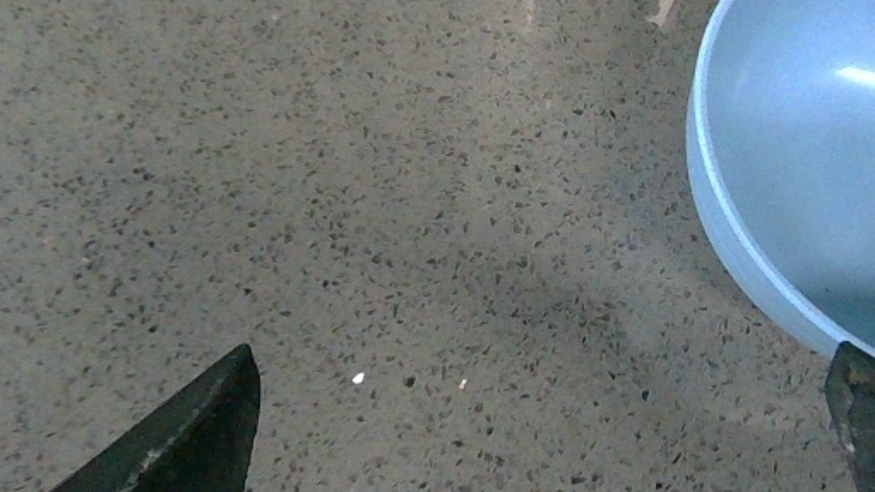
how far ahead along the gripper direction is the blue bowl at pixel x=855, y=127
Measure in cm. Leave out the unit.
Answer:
13.5
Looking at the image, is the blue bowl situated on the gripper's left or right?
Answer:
right
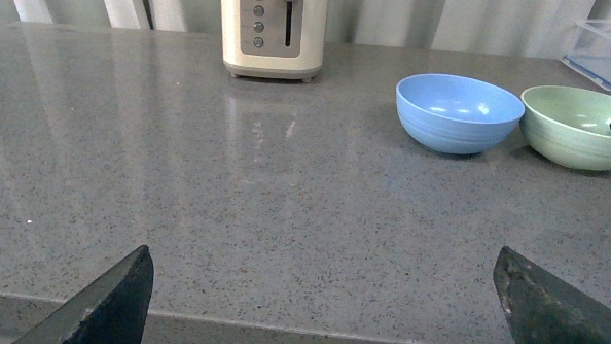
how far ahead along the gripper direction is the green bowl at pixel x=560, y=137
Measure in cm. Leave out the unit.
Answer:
28.6
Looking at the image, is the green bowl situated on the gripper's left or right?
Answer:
right
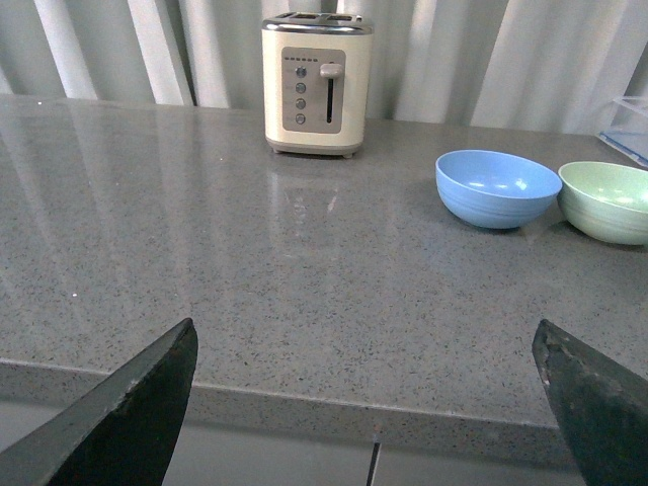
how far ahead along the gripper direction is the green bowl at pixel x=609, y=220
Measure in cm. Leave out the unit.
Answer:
27.8
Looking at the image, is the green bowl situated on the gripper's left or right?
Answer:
right
